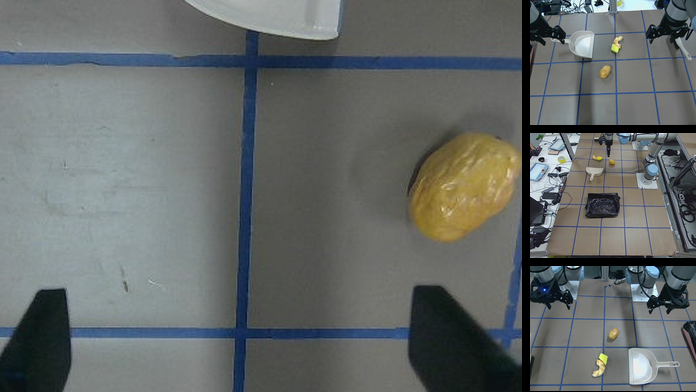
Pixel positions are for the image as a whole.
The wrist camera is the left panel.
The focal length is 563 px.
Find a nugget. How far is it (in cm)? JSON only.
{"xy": [465, 188], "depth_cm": 42.9}
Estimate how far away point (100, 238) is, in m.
0.470
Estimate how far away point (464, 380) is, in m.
0.111
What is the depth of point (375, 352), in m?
0.486
